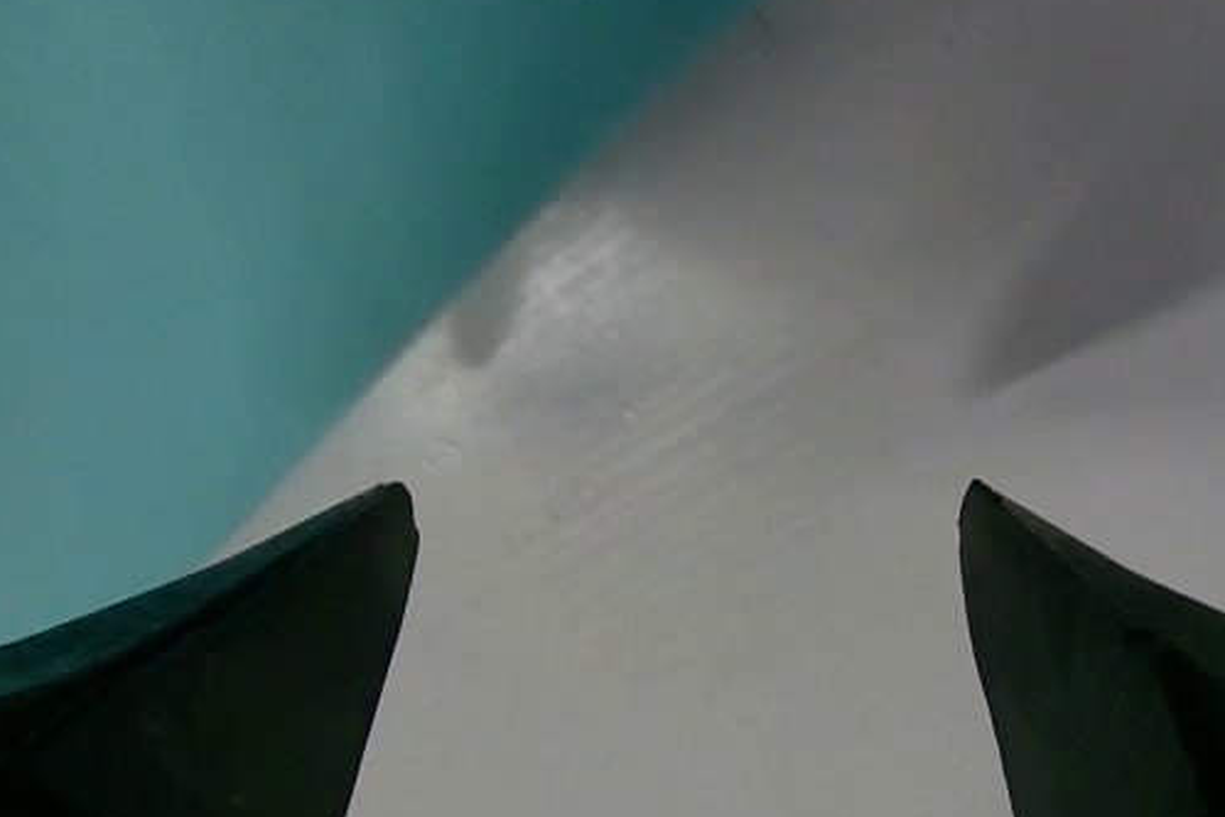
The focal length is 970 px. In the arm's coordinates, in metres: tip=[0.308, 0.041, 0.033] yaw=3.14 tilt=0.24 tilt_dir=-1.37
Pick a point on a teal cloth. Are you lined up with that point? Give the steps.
Teal cloth: at (258, 67)
Going straight down, the gripper lands at: (694, 422)
Error right in the image ~ -0.057 m
Error up in the image ~ 0.063 m
Image right, in the arm's axes = (cos(yaw), sin(yaw)) = (cos(3.14), sin(3.14)) = (-1.000, 0.002)
Image up, in the arm's axes = (-sin(yaw), cos(yaw)) = (-0.002, -1.000)
Move = error right * image right + error up * image up = -0.057 * (-1.000, 0.002) + 0.063 * (-0.002, -1.000) = (0.057, -0.063) m
Goal = tip + move = (0.308, 0.041) + (0.057, -0.063) = (0.365, -0.022) m
Distance to move = sqrt(0.057**2 + (-0.063)**2) = 0.085 m
Lined up (within 0.02 m)? 0.085 >= 0.02, so no
